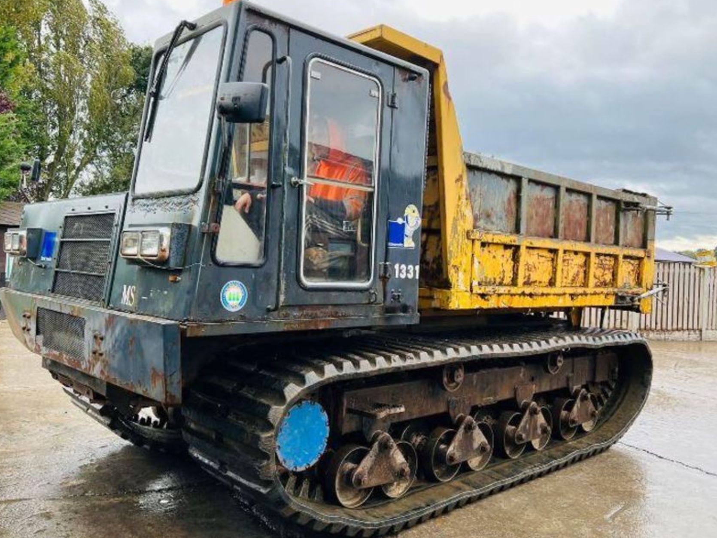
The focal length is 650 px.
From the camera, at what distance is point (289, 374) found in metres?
3.50

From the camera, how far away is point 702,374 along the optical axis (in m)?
10.6

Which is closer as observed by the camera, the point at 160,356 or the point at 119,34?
the point at 160,356

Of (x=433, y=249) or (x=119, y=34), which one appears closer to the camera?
(x=433, y=249)

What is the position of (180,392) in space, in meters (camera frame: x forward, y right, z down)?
(3.29, -0.90, 0.63)

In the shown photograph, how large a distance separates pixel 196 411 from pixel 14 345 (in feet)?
27.6

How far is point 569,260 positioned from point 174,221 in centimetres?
359

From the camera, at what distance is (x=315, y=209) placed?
370 cm

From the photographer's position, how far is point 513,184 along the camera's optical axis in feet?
17.1

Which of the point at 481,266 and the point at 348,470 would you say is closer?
the point at 348,470

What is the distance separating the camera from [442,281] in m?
4.56

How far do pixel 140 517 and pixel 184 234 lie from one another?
79.4 inches

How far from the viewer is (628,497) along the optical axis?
491 centimetres

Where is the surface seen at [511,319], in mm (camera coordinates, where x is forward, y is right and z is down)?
(5944, 1379, 455)

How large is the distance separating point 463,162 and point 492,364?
1623mm

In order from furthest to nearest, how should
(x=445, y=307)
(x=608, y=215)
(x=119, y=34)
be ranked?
(x=119, y=34) → (x=608, y=215) → (x=445, y=307)

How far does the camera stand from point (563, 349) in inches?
217

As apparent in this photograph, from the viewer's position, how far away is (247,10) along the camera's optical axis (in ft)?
11.0

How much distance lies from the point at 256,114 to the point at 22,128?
19283 mm

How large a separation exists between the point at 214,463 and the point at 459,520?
174cm

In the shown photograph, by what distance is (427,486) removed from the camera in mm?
4586

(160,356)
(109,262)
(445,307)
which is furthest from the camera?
(445,307)

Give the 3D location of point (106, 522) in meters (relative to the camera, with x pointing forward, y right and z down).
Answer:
(3.99, -1.55, 1.56)
